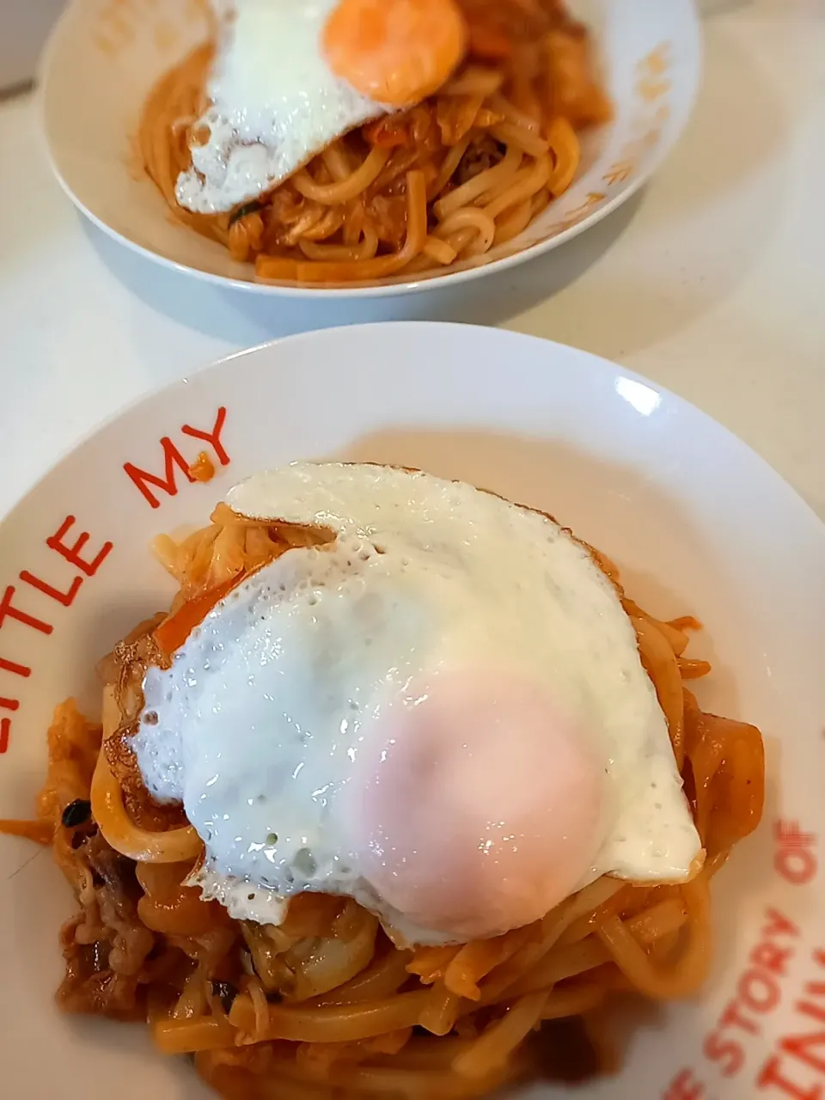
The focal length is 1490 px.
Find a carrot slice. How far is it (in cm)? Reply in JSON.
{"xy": [192, 615], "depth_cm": 31.8}
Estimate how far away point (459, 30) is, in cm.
41.2
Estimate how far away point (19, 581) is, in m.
0.339
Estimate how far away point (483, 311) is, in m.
0.423
